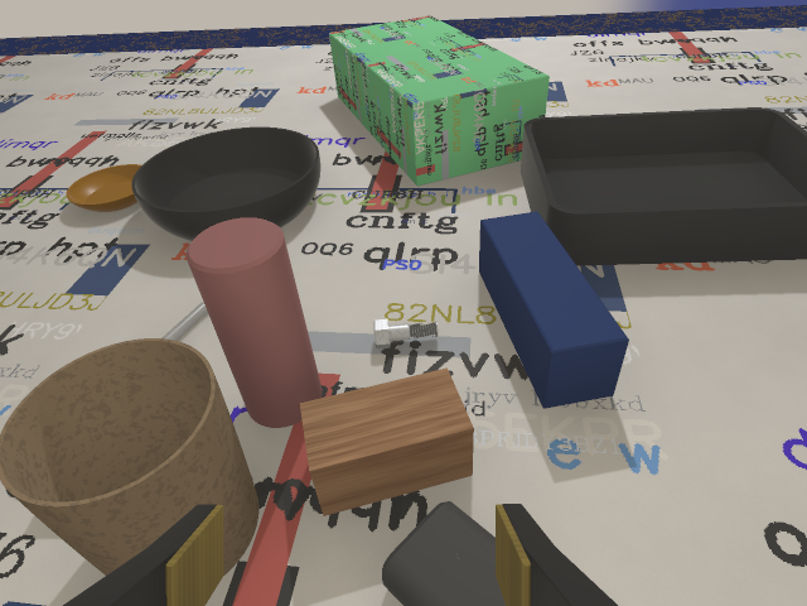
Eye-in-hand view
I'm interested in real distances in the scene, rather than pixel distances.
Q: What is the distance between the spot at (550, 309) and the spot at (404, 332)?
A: Roughly 7 cm.
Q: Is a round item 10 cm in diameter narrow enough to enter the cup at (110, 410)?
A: Nope.
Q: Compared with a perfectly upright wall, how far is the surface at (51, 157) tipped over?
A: Roughly 90°.
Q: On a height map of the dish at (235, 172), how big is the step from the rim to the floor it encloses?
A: Roughly 3 cm.
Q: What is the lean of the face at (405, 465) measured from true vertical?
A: Roughly 0°.
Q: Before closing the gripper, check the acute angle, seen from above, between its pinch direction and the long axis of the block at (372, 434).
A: Roughly 14°.
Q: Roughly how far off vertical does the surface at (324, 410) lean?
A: Roughly 90°.
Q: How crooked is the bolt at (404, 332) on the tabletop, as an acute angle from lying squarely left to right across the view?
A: Roughly 4°.
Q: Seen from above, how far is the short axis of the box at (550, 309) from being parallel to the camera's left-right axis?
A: Roughly 7°.
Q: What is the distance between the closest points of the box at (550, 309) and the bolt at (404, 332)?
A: Roughly 3 cm.
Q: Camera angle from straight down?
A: Roughly 50°.
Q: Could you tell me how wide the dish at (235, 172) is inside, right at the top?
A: Roughly 12 cm.
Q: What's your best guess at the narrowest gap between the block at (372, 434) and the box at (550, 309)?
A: Roughly 4 cm.
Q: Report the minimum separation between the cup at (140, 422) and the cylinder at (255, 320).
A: Roughly 2 cm.
